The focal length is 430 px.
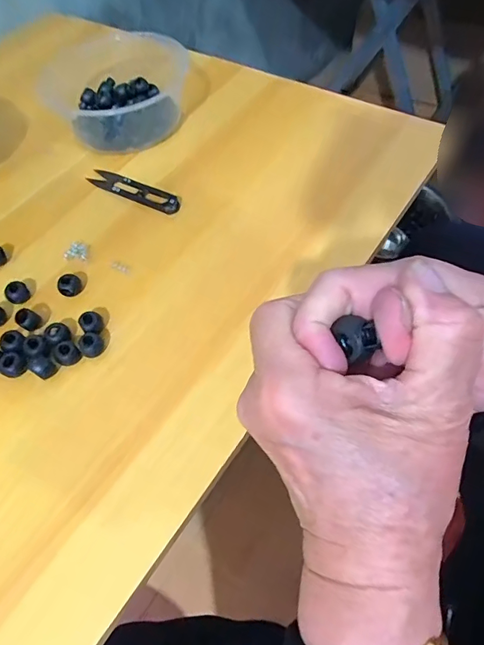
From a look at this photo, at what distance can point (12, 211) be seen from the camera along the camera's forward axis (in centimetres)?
38.3

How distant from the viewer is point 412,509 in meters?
0.134

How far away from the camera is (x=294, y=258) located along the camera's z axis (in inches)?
13.38

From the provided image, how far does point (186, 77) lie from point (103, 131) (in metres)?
0.129

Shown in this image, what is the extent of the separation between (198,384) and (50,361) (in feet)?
0.335

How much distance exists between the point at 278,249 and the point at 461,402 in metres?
0.227

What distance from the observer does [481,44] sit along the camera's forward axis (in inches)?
39.23

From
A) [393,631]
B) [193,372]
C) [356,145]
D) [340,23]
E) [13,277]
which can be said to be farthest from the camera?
[340,23]

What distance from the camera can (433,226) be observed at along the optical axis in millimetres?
394

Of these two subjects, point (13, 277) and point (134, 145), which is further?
point (134, 145)

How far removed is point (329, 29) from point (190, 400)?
3.978 ft

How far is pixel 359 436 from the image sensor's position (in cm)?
13.5

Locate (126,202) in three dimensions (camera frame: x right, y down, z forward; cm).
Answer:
(-10.2, -10.6, 37.9)

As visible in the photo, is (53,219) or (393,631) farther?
(53,219)

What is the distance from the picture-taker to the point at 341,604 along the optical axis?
137 mm

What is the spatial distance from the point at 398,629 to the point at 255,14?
1133 millimetres

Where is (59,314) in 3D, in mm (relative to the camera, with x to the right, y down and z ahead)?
(-138, -6, 320)

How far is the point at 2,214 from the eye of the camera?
385mm

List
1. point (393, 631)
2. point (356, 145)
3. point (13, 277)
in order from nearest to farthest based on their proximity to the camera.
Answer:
point (393, 631) < point (13, 277) < point (356, 145)

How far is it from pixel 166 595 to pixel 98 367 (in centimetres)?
50.2

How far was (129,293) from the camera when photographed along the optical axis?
1.070 feet

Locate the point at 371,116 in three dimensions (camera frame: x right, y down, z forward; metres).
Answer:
(0.127, -0.203, 0.433)

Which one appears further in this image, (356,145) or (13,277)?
(356,145)
